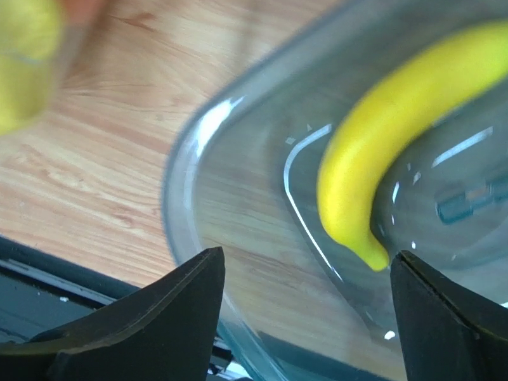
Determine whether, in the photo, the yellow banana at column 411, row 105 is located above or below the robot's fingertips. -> above
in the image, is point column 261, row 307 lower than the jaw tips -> yes
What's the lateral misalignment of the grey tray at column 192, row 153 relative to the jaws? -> left: 55 mm
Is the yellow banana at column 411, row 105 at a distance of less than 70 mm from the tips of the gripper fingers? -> no
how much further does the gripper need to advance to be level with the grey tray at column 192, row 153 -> 64 mm
